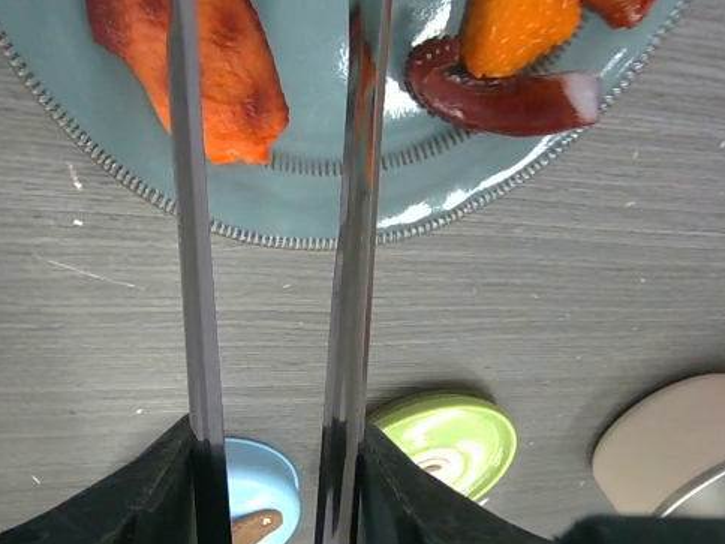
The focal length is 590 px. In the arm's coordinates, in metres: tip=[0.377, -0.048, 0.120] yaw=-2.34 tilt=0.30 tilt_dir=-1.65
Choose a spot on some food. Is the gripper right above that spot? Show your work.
Food: at (244, 105)
Spot straight below the gripper: (275, 425)
Offset right in the image ≈ 0.007 m (measured parallel to the ground, though from here the point appears left of the landing spot)
Offset up in the image ≈ 0.057 m
Image right, in the arm's axes = (cos(yaw), sin(yaw)) = (cos(-2.34), sin(-2.34)) = (-0.696, -0.718)
Image up, in the arm's axes = (-sin(yaw), cos(yaw)) = (0.718, -0.696)
Move = offset right · image right + offset up · image up = 0.007 · (-0.696, -0.718) + 0.057 · (0.718, -0.696) = (0.036, -0.045) m
New position = tip + move = (0.377, -0.048) + (0.036, -0.045) = (0.413, -0.093) m
Length of the move = √(0.036² + (-0.045)²) = 0.058 m
Lined up (within 0.02 m)? 0.058 ≥ 0.02, so no
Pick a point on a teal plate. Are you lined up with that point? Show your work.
Teal plate: at (444, 170)
Spot straight below the gripper: (275, 425)
Offset right in the image ≈ 0.081 m
Offset up in the image ≈ 0.027 m
Image right, in the arm's axes = (cos(yaw), sin(yaw)) = (cos(-2.34), sin(-2.34)) = (-0.696, -0.718)
Image up, in the arm's axes = (-sin(yaw), cos(yaw)) = (0.718, -0.696)
Move = offset right · image right + offset up · image up = 0.081 · (-0.696, -0.718) + 0.027 · (0.718, -0.696) = (-0.037, -0.077) m
New position = tip + move = (0.377, -0.048) + (-0.037, -0.077) = (0.340, -0.125) m
Length of the move = √((-0.037)² + (-0.077)²) = 0.085 m
Lined up (within 0.02 m)? 0.085 ≥ 0.02, so no
